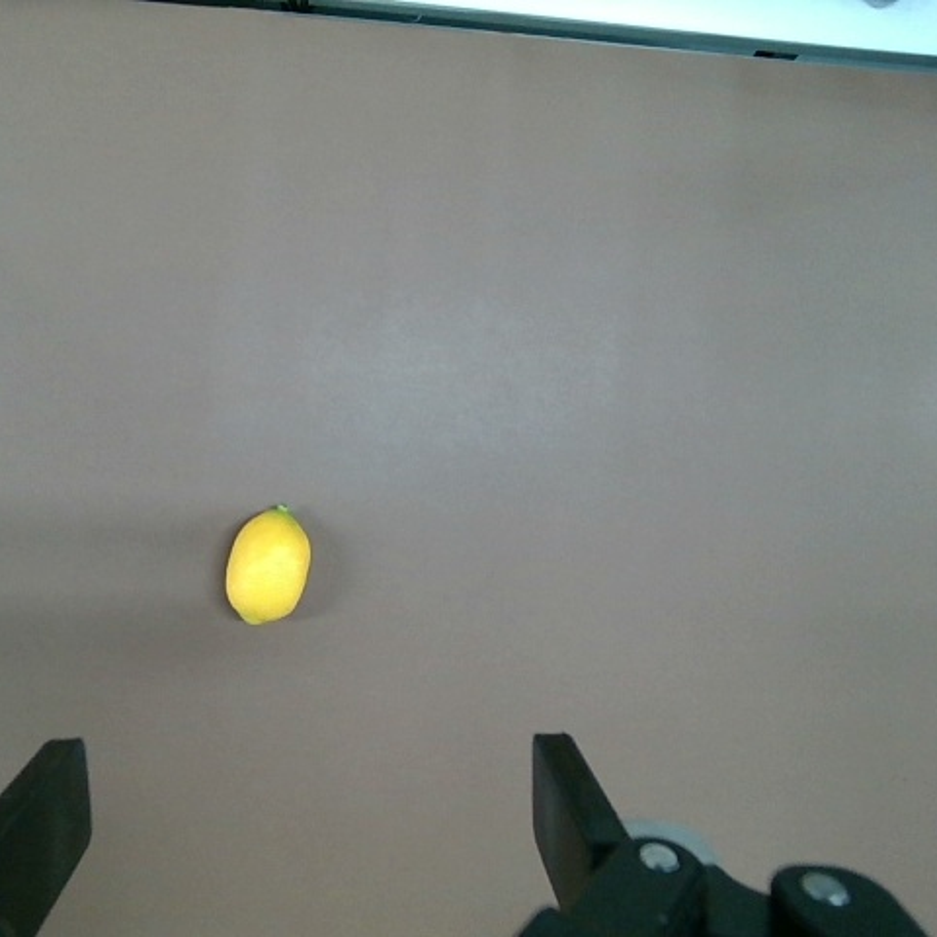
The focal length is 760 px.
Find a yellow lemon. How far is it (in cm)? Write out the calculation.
Pixel: (268, 565)
Edge pixels: (268, 510), (268, 621)
Apparent size = 621 - 510 = 111 px
Actual size ~ 8.3 cm
Depth = focal length * actual size / apparent size = 760 * 8.3 / 111 = 56.8 cm
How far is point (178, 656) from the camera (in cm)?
61.0
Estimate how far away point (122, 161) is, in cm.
59.0
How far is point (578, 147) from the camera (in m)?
0.614
